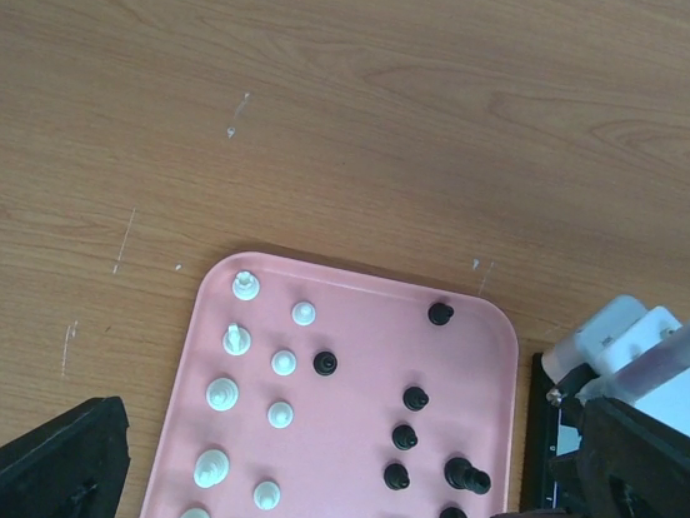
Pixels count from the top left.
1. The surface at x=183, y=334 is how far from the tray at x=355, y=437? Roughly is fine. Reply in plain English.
~5 inches
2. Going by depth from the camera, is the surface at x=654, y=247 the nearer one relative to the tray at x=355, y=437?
No
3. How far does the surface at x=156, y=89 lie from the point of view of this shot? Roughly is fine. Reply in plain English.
14 inches from the camera.
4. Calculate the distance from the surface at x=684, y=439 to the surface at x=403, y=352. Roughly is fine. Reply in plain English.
Roughly 11 inches.
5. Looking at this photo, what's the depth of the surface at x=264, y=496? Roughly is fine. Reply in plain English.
About 12 inches from the camera.
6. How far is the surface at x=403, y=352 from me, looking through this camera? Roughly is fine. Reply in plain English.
Estimated at 13 inches.
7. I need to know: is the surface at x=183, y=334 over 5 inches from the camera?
Yes
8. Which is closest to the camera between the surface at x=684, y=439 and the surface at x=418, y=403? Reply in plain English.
Going with the surface at x=684, y=439.
